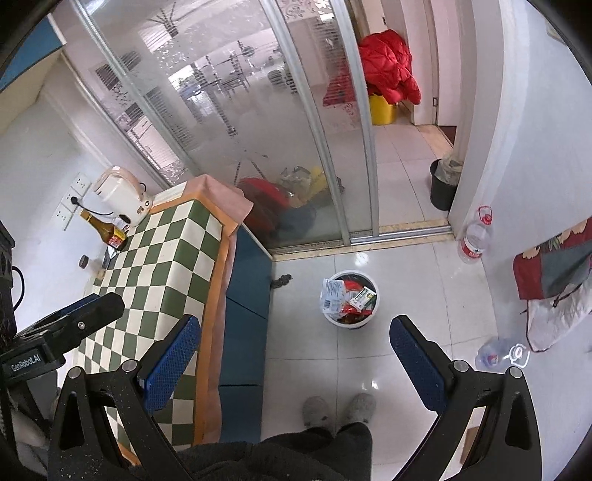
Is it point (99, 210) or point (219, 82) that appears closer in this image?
point (219, 82)

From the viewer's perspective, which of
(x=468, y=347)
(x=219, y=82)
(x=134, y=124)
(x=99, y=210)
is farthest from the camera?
(x=468, y=347)

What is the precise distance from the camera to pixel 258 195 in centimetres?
110.1

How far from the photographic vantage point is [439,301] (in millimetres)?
1096

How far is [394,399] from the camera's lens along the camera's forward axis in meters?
0.927

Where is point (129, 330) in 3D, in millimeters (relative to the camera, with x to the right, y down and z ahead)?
(-475, 228, 516)

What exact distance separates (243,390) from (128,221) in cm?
88.1

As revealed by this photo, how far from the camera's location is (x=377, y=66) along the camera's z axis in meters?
1.231

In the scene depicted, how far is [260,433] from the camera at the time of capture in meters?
0.996

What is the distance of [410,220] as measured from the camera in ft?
4.577

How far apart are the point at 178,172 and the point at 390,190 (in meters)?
1.408

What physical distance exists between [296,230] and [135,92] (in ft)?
3.660

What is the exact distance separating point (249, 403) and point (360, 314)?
664 mm

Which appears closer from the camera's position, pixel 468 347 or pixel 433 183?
pixel 468 347

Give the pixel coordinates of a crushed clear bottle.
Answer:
(498,353)

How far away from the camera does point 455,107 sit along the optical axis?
154.0 cm

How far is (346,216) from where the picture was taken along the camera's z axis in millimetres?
1271

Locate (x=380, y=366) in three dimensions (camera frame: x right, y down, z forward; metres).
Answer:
(0.454, 0.602, 1.042)
